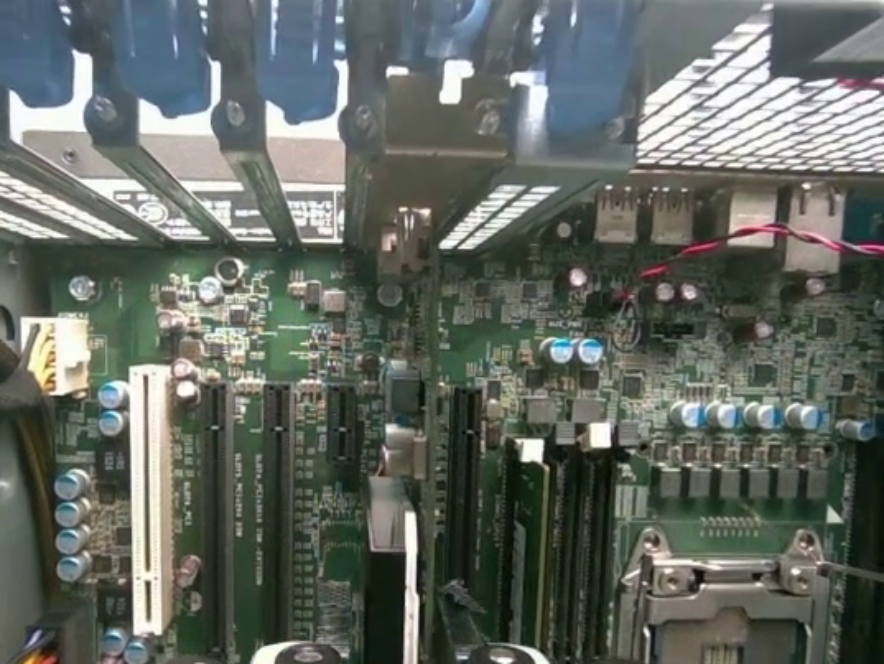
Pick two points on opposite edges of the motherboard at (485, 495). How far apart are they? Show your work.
Actual span: about 27.4 cm
Edges: (56, 528), (852, 467)
Apparent span = sqrt((852 - 56)^2 + (528 - 467)^2) = 798 px
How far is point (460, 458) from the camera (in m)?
0.21
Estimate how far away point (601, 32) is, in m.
0.09
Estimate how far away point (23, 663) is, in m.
0.19
